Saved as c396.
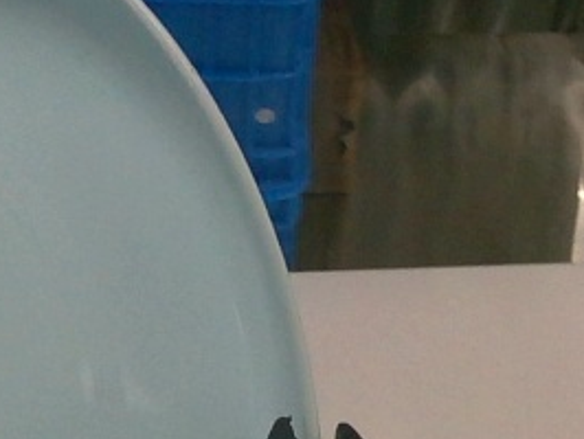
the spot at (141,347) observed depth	12.1 cm
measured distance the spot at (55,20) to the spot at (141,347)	4.8 cm
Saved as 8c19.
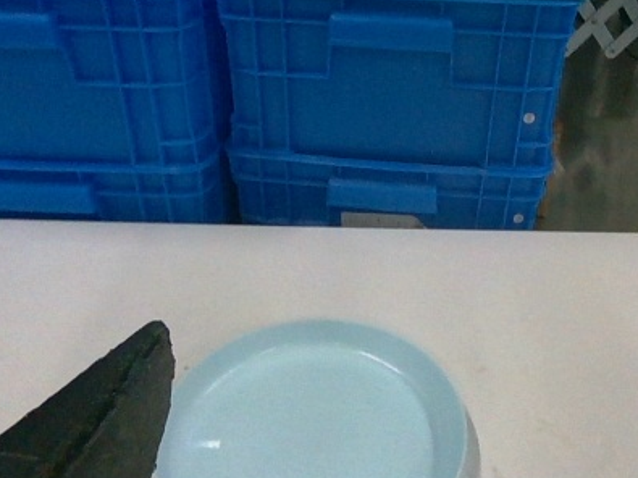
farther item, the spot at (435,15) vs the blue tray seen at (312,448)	The spot at (435,15)
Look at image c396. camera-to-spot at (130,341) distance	12.2 cm
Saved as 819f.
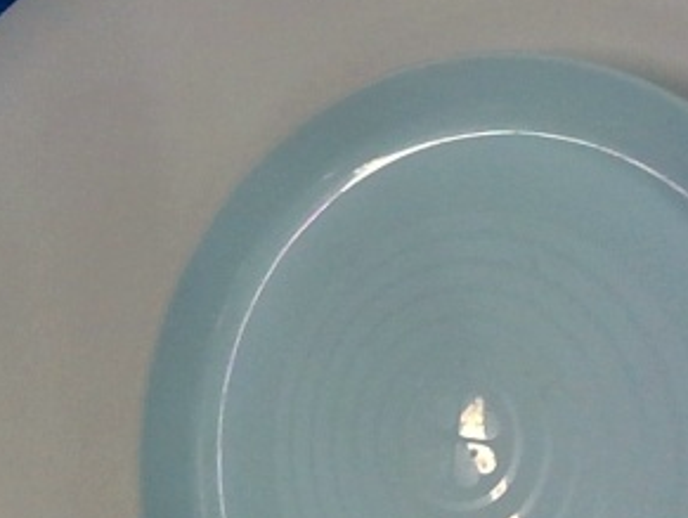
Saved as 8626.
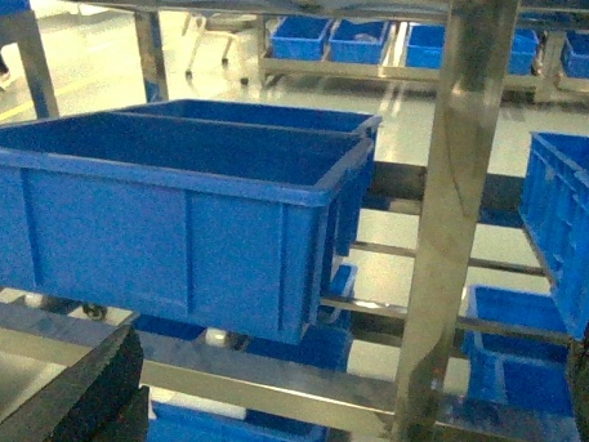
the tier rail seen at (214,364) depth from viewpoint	52.7 cm
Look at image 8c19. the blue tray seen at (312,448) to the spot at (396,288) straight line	16.9 cm
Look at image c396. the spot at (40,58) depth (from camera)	12.7 cm
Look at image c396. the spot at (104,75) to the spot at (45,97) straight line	1.2 cm
